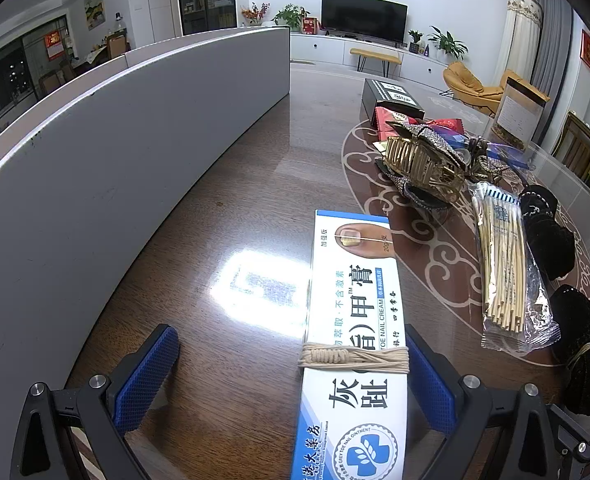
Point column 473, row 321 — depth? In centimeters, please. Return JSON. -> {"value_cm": 11.4}
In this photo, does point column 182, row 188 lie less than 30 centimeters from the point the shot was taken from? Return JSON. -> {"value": true}
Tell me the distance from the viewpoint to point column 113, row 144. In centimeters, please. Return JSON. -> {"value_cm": 9.8}
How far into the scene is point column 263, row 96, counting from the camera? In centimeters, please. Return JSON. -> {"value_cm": 24.5}
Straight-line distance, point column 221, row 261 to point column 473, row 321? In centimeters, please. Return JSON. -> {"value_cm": 15.1}
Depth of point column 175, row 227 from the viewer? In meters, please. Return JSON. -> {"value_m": 0.156}
